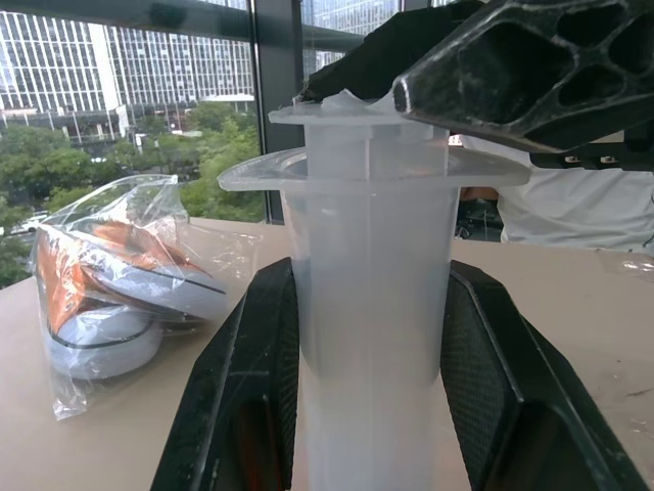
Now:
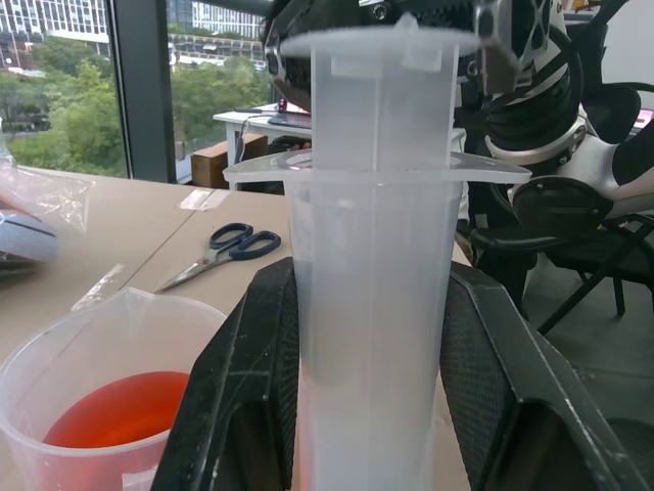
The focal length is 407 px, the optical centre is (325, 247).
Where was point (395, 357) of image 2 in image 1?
moved
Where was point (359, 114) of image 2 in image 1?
moved
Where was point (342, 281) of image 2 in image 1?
moved
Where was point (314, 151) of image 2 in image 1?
moved
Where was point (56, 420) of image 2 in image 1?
out of view
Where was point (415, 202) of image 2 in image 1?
moved
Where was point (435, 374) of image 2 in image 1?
on the gripper
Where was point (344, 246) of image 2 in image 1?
moved
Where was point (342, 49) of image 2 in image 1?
moved
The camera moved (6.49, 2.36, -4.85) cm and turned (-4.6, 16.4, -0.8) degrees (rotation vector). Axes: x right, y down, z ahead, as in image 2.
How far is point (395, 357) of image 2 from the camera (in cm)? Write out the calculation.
Match in image 1: it moved, so can't triangulate
Estimated depth ~ 8.6 cm
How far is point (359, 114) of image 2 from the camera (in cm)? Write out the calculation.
Match in image 1: it moved, so can't triangulate
Estimated depth ~ 7.4 cm
